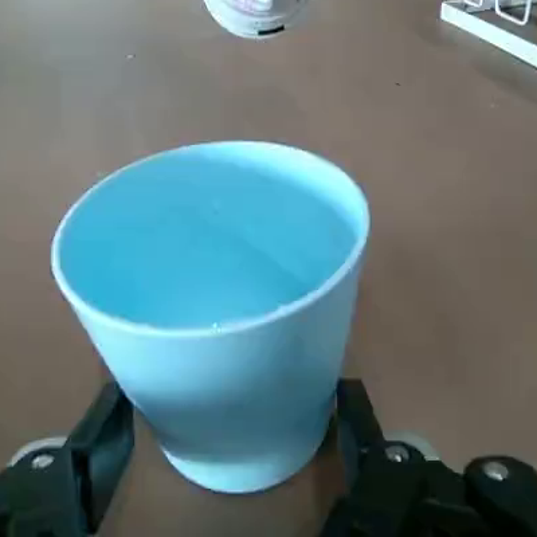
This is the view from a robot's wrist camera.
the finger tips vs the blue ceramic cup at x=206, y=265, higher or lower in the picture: Lower.
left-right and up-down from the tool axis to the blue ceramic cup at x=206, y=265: Left: 1.1 centimeters; up: 3.6 centimeters.
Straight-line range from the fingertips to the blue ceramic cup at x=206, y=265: 4.4 centimeters.
